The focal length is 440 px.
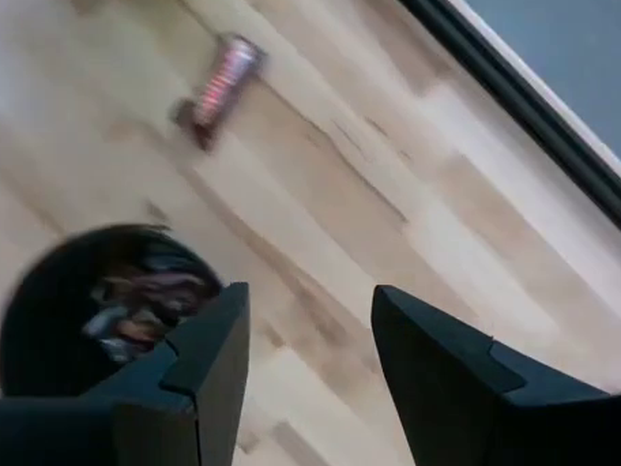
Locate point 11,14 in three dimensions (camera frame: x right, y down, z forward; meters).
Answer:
(-0.258, -0.189, 0.362)

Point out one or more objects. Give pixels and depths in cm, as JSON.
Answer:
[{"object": "black cup", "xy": [109, 314], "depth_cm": 33.4}, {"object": "brown-wrapped candy", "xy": [219, 75], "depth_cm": 34.9}]

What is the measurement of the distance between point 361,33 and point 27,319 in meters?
0.336

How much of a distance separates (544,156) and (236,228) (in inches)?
10.65

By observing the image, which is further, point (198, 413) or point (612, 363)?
point (612, 363)

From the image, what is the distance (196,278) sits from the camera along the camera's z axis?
0.335 meters

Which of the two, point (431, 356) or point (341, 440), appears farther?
point (341, 440)

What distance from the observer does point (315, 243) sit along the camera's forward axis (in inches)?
14.71

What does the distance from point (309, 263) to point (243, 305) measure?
281 mm

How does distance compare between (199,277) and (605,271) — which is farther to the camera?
(605,271)

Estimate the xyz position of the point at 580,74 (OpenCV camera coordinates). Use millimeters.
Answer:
(748, -440, 1267)

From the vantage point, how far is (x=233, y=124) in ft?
1.221

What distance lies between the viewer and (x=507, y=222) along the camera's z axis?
386mm

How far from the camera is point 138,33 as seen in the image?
369 mm

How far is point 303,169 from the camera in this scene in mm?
375

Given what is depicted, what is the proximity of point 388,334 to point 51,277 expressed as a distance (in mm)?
241

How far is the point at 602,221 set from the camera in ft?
1.286

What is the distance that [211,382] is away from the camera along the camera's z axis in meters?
0.066
